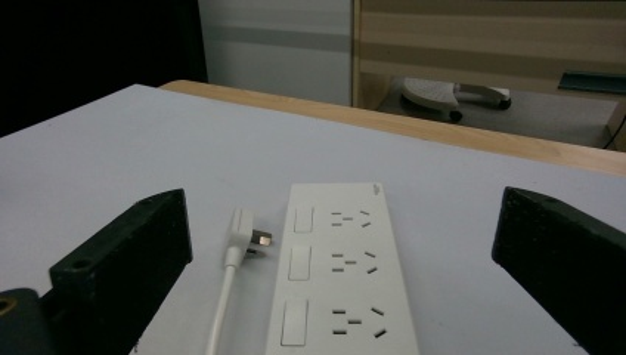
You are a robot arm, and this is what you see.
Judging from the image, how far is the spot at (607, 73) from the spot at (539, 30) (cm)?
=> 26.8 cm
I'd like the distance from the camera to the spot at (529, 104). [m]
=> 1.781 m
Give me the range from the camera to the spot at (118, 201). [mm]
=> 329 mm
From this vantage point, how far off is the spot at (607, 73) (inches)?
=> 42.8 in
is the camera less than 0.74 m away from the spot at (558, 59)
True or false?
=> false
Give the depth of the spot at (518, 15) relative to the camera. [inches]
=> 43.3 in
